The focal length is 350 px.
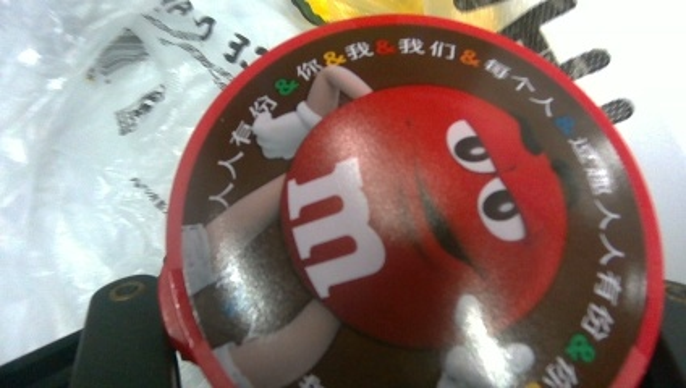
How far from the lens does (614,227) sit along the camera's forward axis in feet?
0.14

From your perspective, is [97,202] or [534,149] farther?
[97,202]

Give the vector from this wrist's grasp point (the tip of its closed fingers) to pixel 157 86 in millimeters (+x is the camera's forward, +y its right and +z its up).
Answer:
(18, -77, 49)

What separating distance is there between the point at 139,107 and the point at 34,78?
0.03m

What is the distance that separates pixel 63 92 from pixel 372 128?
5.30 inches

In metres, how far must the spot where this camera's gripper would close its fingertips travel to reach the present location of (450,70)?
0.07

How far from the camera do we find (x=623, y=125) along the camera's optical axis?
0.09 m

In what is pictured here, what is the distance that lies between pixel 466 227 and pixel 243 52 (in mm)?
125

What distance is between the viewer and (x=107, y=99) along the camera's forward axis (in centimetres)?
13.6

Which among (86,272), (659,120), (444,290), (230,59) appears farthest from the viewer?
(230,59)

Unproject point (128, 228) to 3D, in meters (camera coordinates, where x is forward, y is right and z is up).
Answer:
(0.119, -0.073, -0.012)

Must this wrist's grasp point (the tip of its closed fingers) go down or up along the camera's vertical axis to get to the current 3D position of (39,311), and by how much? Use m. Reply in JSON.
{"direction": "down", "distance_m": 0.029}

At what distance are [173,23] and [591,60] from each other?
0.15 metres

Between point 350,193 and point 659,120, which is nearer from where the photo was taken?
point 350,193

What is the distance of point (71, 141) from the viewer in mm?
128

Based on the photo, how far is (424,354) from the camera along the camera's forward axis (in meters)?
0.04

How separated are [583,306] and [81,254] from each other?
0.455 ft

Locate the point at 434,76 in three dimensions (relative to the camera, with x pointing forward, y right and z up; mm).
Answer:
(49, 13, 16)

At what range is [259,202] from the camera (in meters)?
0.04

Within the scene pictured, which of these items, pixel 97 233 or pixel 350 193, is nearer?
pixel 350 193

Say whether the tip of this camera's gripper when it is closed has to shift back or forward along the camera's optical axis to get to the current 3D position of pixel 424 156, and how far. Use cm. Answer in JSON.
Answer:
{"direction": "back", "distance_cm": 6.7}

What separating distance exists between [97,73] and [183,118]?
54 millimetres

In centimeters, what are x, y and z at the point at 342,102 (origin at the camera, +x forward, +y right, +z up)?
(4.8, 0.0, 1.2)

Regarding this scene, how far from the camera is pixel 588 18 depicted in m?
0.10

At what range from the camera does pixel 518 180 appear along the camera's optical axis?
0.04 metres

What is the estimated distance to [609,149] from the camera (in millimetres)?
47

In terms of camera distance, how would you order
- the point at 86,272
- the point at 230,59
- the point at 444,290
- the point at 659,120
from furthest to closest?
the point at 230,59 > the point at 86,272 > the point at 659,120 > the point at 444,290
